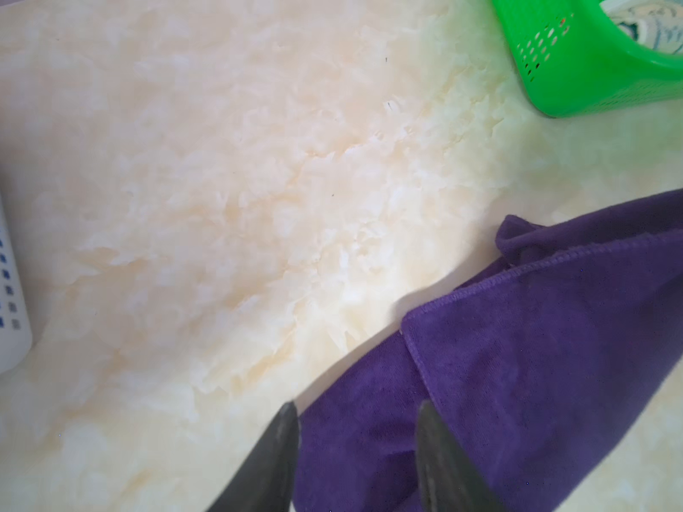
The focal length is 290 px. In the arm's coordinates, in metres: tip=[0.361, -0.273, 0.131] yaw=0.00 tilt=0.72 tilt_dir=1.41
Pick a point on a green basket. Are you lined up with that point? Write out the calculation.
Green basket: pixel (586, 70)
Spot straight below the gripper: (329, 371)
Offset right in the image ≈ 0.187 m
Offset up in the image ≈ 0.207 m
Image right, in the arm's axes = (cos(yaw), sin(yaw)) = (cos(0.00), sin(0.00)) = (1.000, 0.000)
Image up, in the arm's axes = (-sin(yaw), cos(yaw)) = (0.000, 1.000)
Move = offset right · image right + offset up · image up = 0.187 · (1.000, 0.000) + 0.207 · (0.000, 1.000) = (0.187, 0.207) m
Target = tip + move = (0.361, -0.273) + (0.187, 0.207) = (0.548, -0.066) m
Distance to move = √(0.187² + 0.207²) = 0.279 m
Lined up (within 0.02 m)? 0.279 ≥ 0.02, so no
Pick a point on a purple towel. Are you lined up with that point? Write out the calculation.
Purple towel: pixel (541, 356)
Spot straight below the gripper: (329, 371)
Offset right in the image ≈ 0.145 m
Offset up in the image ≈ 0.011 m
Image right, in the arm's axes = (cos(yaw), sin(yaw)) = (cos(0.00), sin(0.00)) = (1.000, 0.000)
Image up, in the arm's axes = (-sin(yaw), cos(yaw)) = (0.000, 1.000)
Move = offset right · image right + offset up · image up = 0.145 · (1.000, 0.000) + 0.011 · (0.000, 1.000) = (0.145, 0.011) m
Target = tip + move = (0.361, -0.273) + (0.145, 0.011) = (0.506, -0.262) m
Distance to move = √(0.145² + 0.011²) = 0.145 m
Lined up (within 0.02 m)? 0.145 ≥ 0.02, so no
